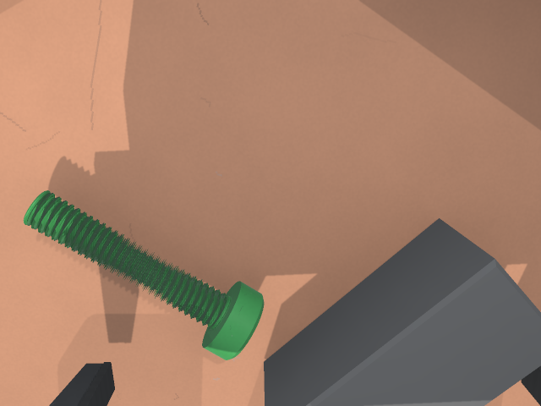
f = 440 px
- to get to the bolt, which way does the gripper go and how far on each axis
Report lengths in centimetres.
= left: 3.5, up: 2.3 and forward: 0.0
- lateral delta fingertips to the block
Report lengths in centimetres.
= right: 1.9
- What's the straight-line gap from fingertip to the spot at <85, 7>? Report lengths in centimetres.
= 10.6
